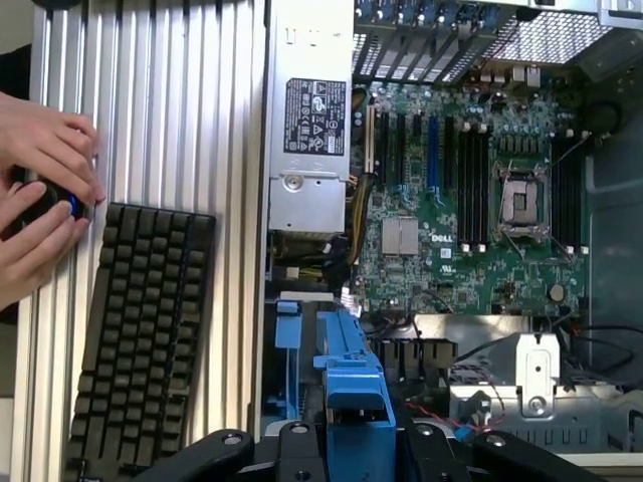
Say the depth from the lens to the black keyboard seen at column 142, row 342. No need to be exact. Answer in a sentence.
The camera is 44 cm from the black keyboard seen at column 142, row 342.
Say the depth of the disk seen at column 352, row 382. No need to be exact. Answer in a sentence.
The camera is 11 cm from the disk seen at column 352, row 382.
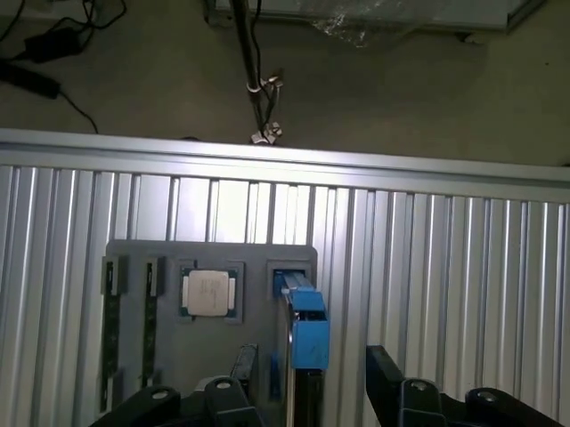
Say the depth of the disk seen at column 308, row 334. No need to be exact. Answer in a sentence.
The camera is 19 cm from the disk seen at column 308, row 334.
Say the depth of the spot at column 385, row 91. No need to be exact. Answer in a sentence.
The camera is 122 cm from the spot at column 385, row 91.
